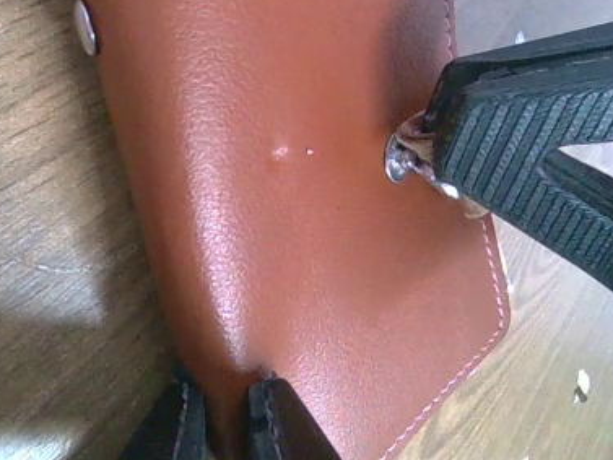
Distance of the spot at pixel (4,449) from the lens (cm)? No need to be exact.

Around 8 cm

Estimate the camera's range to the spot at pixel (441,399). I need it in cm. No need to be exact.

Around 13 cm

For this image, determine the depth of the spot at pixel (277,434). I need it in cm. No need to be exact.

Around 8 cm

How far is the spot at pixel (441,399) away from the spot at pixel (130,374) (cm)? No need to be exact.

Around 7 cm

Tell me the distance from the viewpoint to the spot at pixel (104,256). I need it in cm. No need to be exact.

Around 8 cm

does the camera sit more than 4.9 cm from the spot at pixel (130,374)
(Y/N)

Y

